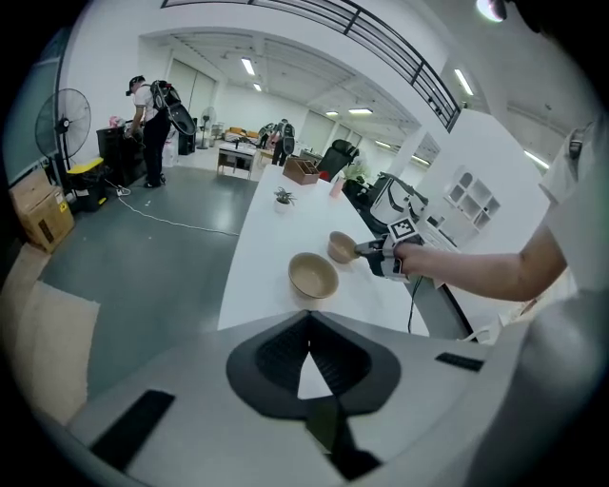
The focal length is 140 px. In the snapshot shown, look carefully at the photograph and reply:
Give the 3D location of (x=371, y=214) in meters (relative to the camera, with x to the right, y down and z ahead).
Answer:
(1.228, -0.569, 2.612)

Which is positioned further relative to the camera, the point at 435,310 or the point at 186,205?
the point at 435,310

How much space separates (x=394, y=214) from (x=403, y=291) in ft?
8.093

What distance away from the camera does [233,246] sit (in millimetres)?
1256

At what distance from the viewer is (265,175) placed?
76.1 centimetres

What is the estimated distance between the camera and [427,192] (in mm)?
2568

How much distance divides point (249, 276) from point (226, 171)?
2.924m

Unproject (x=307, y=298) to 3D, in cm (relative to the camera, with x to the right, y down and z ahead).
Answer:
(0.0, 11.6, 29.6)

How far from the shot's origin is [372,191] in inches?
96.83

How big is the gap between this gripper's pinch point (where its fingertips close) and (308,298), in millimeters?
195

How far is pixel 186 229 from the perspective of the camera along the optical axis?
3.794 feet

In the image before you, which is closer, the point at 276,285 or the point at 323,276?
the point at 276,285

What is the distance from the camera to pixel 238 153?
203.7 centimetres

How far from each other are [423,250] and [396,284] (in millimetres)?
253

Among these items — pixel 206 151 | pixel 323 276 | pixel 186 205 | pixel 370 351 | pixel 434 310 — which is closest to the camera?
pixel 370 351

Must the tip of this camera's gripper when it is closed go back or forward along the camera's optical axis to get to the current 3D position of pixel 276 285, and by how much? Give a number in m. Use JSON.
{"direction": "forward", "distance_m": 0.201}

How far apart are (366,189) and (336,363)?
242.3cm

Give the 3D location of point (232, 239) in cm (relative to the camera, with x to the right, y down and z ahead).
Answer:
(-73.7, -4.6, 131.8)

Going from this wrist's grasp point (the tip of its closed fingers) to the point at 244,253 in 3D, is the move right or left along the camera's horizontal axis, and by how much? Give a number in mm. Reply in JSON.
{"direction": "left", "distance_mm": 166}

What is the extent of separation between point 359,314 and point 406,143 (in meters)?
3.687

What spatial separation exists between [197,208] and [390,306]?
1.953 meters

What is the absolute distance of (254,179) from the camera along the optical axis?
8.432 feet

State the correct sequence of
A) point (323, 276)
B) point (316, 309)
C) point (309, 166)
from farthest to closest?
point (309, 166) → point (323, 276) → point (316, 309)

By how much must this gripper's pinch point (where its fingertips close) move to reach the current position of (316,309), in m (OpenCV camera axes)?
(0.011, 0.093, 0.194)

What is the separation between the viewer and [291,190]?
722 mm

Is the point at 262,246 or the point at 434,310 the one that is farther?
the point at 434,310

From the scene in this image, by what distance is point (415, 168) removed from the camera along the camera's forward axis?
148.87 inches
